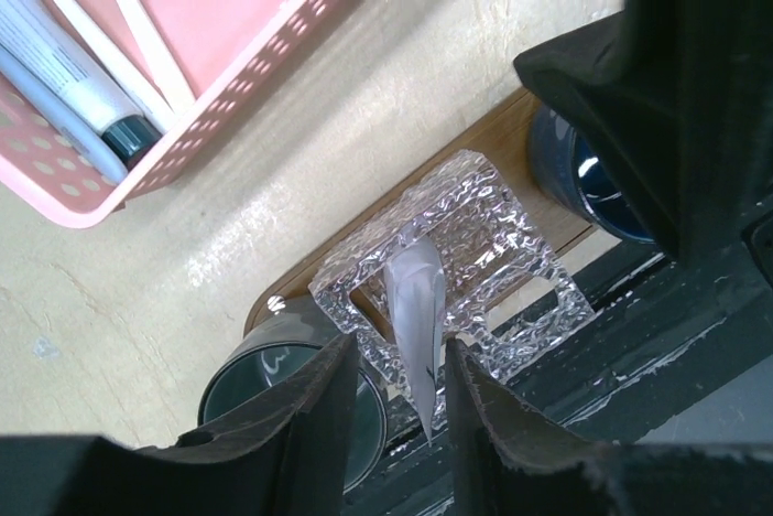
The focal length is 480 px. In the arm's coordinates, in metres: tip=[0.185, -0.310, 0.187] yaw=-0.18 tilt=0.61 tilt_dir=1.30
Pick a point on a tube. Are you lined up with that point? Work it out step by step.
Tube: pixel (18, 22)
Going straight down, the gripper lands at: (399, 324)
Gap right in the image ≈ -0.198 m
Gap up in the image ≈ 0.123 m
Image right, in the arm's axes = (cos(yaw), sin(yaw)) = (cos(-0.18), sin(-0.18)) = (0.984, -0.179)
Image up, in the arm's axes = (-sin(yaw), cos(yaw)) = (0.179, 0.984)
Move = gap right × image right + gap up × image up = -0.198 × (0.984, -0.179) + 0.123 × (0.179, 0.984) = (-0.173, 0.156) m
Goal = tip + move = (0.185, -0.310) + (-0.173, 0.156) = (0.012, -0.154) m
Length of the move = √((-0.173)² + 0.156²) = 0.233 m
Lined up (within 0.02 m)? 0.233 ≥ 0.02, so no
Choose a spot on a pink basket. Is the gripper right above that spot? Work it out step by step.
Pink basket: pixel (231, 38)
Going straight down, the gripper lands at: (399, 324)
Gap right in the image ≈ -0.097 m
Gap up in the image ≈ 0.124 m
Image right, in the arm's axes = (cos(yaw), sin(yaw)) = (cos(-0.18), sin(-0.18)) = (0.984, -0.179)
Image up, in the arm's axes = (-sin(yaw), cos(yaw)) = (0.179, 0.984)
Move = gap right × image right + gap up × image up = -0.097 × (0.984, -0.179) + 0.124 × (0.179, 0.984) = (-0.073, 0.139) m
Goal = tip + move = (0.185, -0.310) + (-0.073, 0.139) = (0.112, -0.171) m
Length of the move = √((-0.073)² + 0.139²) = 0.157 m
Lined up (within 0.02 m)? 0.157 ≥ 0.02, so no
